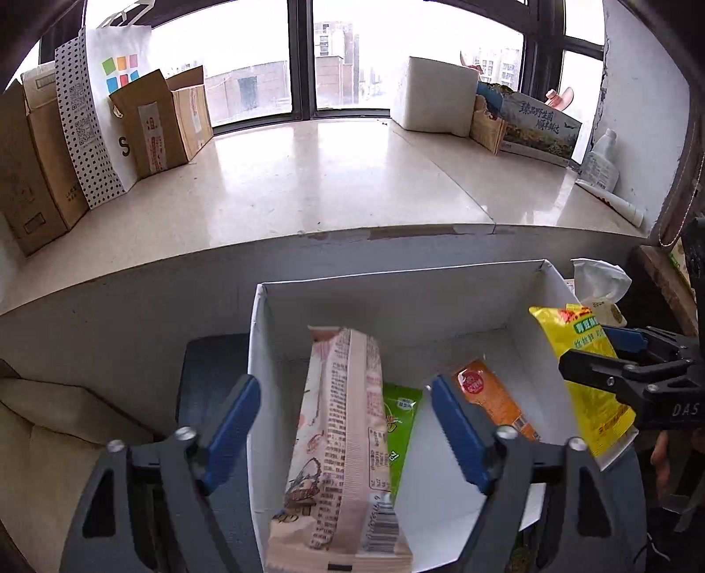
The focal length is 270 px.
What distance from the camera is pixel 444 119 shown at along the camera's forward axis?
467mm

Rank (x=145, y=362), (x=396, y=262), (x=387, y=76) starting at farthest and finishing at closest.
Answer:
(x=387, y=76)
(x=145, y=362)
(x=396, y=262)

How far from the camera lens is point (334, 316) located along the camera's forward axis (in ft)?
0.781

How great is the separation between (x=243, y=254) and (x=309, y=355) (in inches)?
4.80

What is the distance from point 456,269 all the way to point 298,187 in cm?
19.9

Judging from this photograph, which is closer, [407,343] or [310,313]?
[310,313]

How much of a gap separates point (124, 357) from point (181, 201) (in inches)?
9.96

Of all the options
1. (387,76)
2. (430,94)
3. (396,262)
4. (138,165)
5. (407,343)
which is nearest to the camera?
(396,262)

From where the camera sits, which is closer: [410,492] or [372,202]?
[410,492]

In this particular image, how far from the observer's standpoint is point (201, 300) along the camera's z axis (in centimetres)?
25.9

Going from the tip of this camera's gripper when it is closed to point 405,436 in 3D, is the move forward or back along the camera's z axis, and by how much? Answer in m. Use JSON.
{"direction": "forward", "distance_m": 0.089}

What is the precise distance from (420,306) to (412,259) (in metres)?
0.052

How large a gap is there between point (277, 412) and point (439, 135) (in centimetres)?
60.7

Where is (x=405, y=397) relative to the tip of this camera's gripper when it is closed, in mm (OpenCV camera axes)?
(56, 54, 116)

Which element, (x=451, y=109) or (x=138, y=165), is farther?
(x=451, y=109)

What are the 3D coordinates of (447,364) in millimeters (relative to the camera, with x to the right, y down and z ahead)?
(110, 65, 282)

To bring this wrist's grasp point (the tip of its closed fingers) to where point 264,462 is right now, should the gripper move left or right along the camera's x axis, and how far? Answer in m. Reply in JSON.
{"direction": "left", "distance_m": 0.049}

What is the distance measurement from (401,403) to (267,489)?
0.152 m

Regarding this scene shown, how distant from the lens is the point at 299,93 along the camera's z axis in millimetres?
525

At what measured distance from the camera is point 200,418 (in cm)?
24.5

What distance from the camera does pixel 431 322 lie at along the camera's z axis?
0.267 m

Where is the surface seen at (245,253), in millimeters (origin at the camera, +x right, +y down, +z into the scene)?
(-92, -47, 229)

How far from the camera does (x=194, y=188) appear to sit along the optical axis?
1.030 feet

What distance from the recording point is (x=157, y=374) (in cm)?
35.3

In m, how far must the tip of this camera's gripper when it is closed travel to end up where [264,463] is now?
0.076

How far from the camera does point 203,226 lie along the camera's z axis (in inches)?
9.71

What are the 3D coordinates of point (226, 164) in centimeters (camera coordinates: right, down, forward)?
(-19.9, -23.2, 36.9)
